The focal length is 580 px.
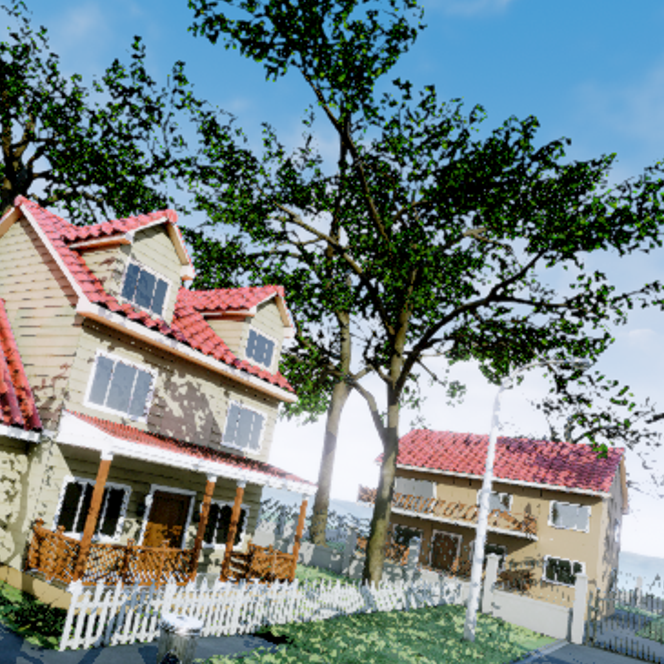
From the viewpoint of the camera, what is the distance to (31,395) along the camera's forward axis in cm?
1269

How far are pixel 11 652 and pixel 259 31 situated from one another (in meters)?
17.2

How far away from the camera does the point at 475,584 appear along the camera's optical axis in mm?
17135

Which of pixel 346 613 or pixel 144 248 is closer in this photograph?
pixel 144 248

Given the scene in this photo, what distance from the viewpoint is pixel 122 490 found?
44.8 ft

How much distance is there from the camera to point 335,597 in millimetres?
15684

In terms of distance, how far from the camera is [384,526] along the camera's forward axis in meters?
23.8

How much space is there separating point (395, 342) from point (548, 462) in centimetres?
1603

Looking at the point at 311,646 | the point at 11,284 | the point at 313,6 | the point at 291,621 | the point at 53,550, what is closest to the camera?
the point at 53,550

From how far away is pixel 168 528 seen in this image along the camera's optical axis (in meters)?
15.0

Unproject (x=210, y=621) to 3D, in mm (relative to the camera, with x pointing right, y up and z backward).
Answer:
(-2537, -6000, -11325)

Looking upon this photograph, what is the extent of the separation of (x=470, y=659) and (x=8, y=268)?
16.1 meters

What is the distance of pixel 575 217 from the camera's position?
1653cm

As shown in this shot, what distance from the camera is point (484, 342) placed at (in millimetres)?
25393

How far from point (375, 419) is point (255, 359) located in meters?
8.88

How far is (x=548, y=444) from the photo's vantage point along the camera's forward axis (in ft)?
128

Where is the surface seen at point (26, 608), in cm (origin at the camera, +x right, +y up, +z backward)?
(-575, -521, -989)

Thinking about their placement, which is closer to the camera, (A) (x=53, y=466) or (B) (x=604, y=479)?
(A) (x=53, y=466)

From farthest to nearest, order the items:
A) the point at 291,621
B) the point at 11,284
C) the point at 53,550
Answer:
the point at 11,284 → the point at 291,621 → the point at 53,550

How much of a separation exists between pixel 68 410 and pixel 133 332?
2.42m

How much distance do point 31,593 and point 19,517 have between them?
1759 millimetres

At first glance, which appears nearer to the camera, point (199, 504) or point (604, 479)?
point (199, 504)

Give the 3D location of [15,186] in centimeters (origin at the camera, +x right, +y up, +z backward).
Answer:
(-1630, 741, -2876)
